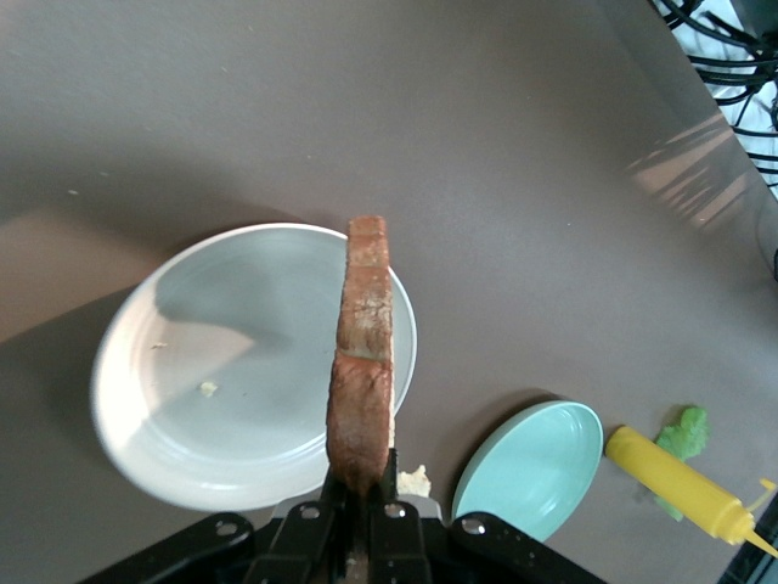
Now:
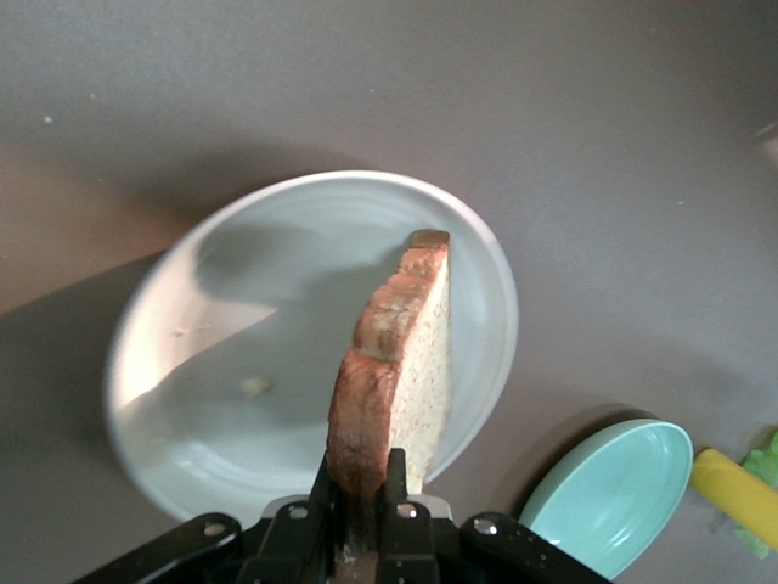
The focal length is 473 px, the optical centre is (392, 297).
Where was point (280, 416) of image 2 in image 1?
[235, 412]
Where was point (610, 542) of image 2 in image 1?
[540, 510]
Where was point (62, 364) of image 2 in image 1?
[53, 377]
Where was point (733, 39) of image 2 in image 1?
[600, 92]
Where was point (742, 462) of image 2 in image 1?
[656, 439]
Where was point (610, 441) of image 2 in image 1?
[524, 422]
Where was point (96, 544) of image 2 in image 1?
[84, 524]
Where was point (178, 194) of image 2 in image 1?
[143, 240]
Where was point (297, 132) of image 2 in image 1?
[237, 187]
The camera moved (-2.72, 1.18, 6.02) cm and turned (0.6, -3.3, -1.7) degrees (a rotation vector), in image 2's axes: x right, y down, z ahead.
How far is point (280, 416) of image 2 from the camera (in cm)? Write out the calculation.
Match in image 1: (235, 412)
Lens distortion: small
With the camera's turn undone = (235, 412) rotated by (-0.6, 3.3, 1.7) degrees = (261, 411)
Shift in x = 261 − 280 = -19 px
Pixels from centre = 261 − 392 = -131 px
Depth = (focal length × move right − pixels from centre × move ahead) ÷ shift = (473 × (-2.72) − (-131) × 6.02) ÷ (-19) = (-1286.56 − (-788.62)) ÷ (-19) = -497.94 ÷ (-19) = 26.2 cm
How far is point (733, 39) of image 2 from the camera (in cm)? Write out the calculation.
Match in image 1: (600, 92)
Lens distortion: small
With the camera's turn undone = (600, 92) rotated by (-0.6, 3.3, 1.7) degrees = (639, 99)
Shift in x = 639 − 733 = -94 px
Pixels from centre = 639 − 392 = 247 px
Depth = (focal length × move right − pixels from centre × move ahead) ÷ shift = (473 × (-2.72) − 247 × 6.02) ÷ (-94) = (-1286.56 − 1486.94) ÷ (-94) = -2773.5 ÷ (-94) = 29.5 cm
